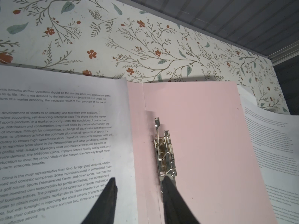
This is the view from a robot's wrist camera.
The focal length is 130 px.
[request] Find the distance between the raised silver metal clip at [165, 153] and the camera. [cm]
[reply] 22.1 cm.
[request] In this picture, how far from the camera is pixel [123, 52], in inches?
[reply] 9.9 in.
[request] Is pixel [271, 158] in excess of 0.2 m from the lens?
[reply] Yes.
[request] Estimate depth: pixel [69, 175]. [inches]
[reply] 6.3 in.
